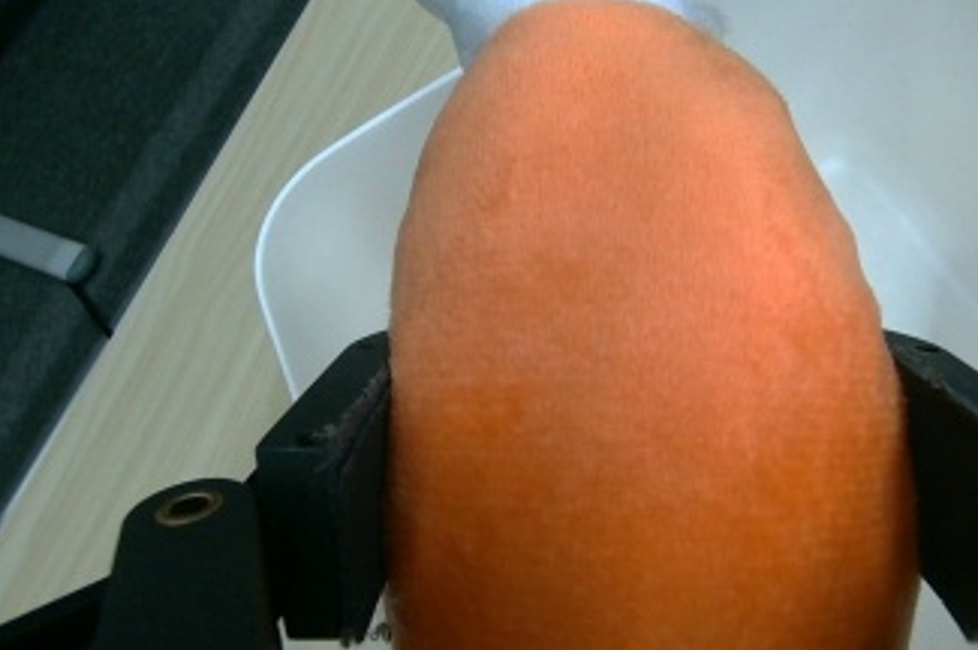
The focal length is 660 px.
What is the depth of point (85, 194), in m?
1.238
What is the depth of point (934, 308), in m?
0.294
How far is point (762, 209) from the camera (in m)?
0.076
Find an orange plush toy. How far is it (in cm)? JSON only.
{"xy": [642, 374], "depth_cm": 6.8}
